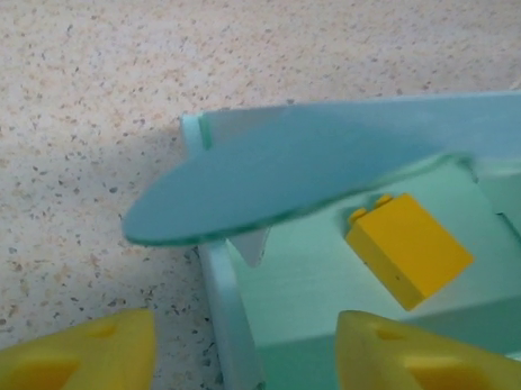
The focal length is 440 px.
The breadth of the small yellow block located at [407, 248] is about 4.0 cm.
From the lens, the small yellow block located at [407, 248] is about 17.5 cm away.
